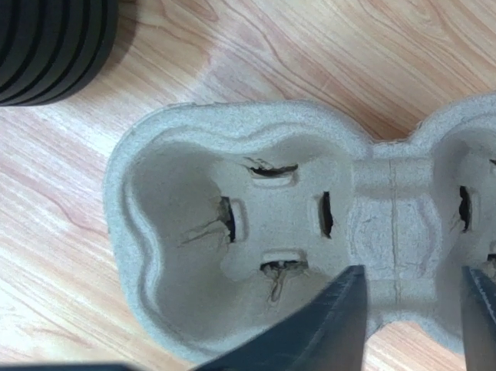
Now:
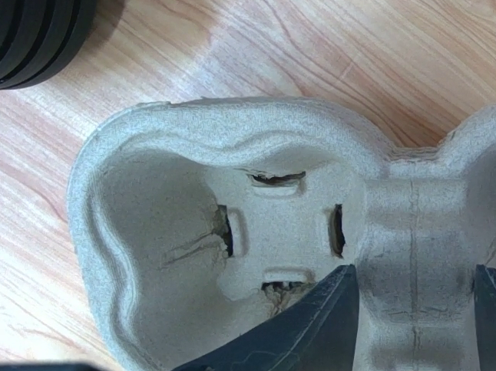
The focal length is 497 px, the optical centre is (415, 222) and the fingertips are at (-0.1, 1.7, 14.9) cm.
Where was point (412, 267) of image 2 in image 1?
[393, 229]
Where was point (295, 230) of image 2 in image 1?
[289, 215]
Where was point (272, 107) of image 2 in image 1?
[279, 104]
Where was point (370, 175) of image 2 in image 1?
[358, 156]
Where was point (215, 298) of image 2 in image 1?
[219, 279]
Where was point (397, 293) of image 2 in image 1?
[382, 252]
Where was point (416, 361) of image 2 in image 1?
[399, 311]
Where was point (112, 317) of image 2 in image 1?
[139, 288]
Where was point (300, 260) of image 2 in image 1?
[294, 241]
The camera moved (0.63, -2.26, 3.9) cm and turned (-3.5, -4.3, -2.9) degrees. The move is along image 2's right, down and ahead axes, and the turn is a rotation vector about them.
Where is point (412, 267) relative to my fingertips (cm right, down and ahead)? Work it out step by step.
Match in image 1: (393, 229)
Lens distortion: small
Corrected for the turn = (393, 229) rotated by (3.5, 4.3, 2.9) degrees = (431, 198)
Parallax in y = 198 − 267 = -69 px
Pixels from centre = 198 − 222 = -24 px
Depth = (focal length × move down − pixels from centre × move ahead) / parallax = (497 × (-2.26) − (-24) × 3.9) / (-69) = (-1123.22 − (-93.6)) / (-69) = -1029.62 / (-69) = 14.9 cm
Right of the camera = (x − centre x) × depth / focal length = (412 − 415) × 14.9 / 497 = -0.1 cm
Down from the camera = (y − centre y) × depth / focal length = (267 − 222) × 14.9 / 497 = 1.3 cm
Offset = (right, down, depth) − fingertips = (-0.1, 1.3, 14.9) − (-0.1, 1.7, 14.9) = (0.0, -0.4, 0.0) cm
Would closing now pinch that exact spot? yes
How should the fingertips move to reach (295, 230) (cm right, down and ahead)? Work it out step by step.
Match in image 1: (289, 215)
Lens distortion: small
Corrected for the turn = (289, 215) rotated by (3.5, 4.3, 2.9) degrees = (329, 180)
Parallax in y = 180 − 230 = -50 px
Pixels from centre = 180 − 222 = -42 px
Depth = (focal length × move down − pixels from centre × move ahead) / parallax = (497 × (-2.26) − (-42) × 3.9) / (-50) = (-1123.22 − (-163.8)) / (-50) = -959.42 / (-50) = 19.2 cm
Right of the camera = (x − centre x) × depth / focal length = (295 − 415) × 19.2 / 497 = -4.6 cm
Down from the camera = (y − centre y) × depth / focal length = (230 − 222) × 19.2 / 497 = 0.3 cm
Offset = (right, down, depth) − fingertips = (-4.6, 0.3, 19.2) − (-0.1, 1.7, 14.9) = (-4.5, -1.4, 4.3) cm
Would closing now pinch that exact spot? no
